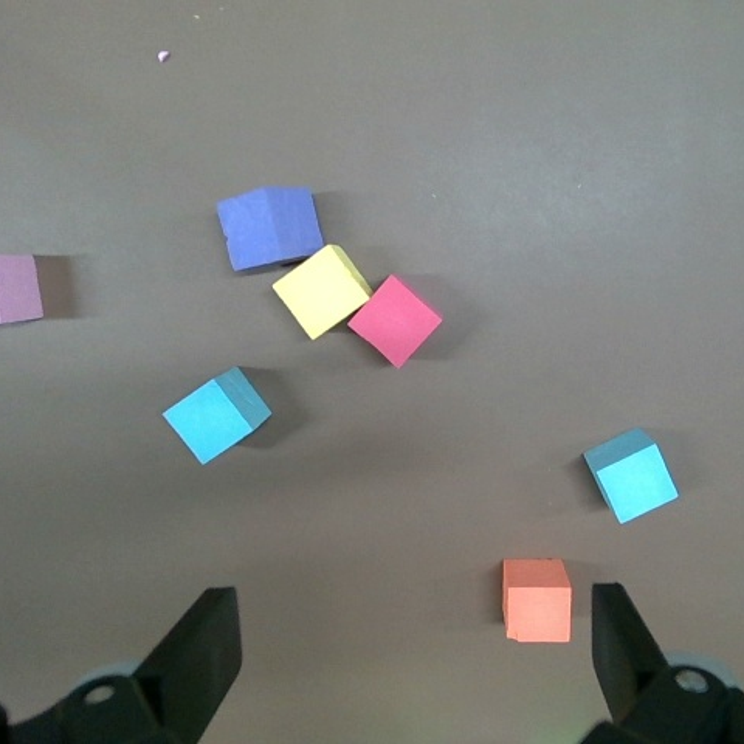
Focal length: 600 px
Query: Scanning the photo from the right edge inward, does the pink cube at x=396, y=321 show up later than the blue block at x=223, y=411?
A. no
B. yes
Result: A.
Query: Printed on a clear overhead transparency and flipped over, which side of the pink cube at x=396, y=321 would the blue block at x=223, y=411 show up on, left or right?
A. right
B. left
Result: A.
